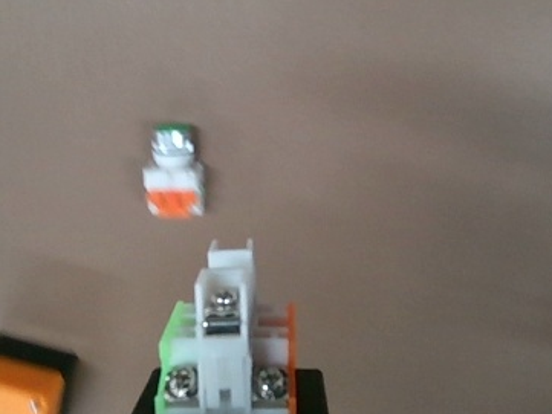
Input: Is the red button located at column 227, row 362 nearer the camera than the surface at column 94, row 25 is?
Output: Yes
Input: Please compare the surface at column 321, row 51 and the surface at column 256, row 350 and say which is nearer to the camera.
Output: The surface at column 256, row 350
Input: Which one is closer up, the surface at column 392, row 87 or the surface at column 260, row 326?
Output: The surface at column 260, row 326
Input: Along the viewing direction, how far away is the surface at column 42, row 208? Report lengths in mm.
Output: 448 mm
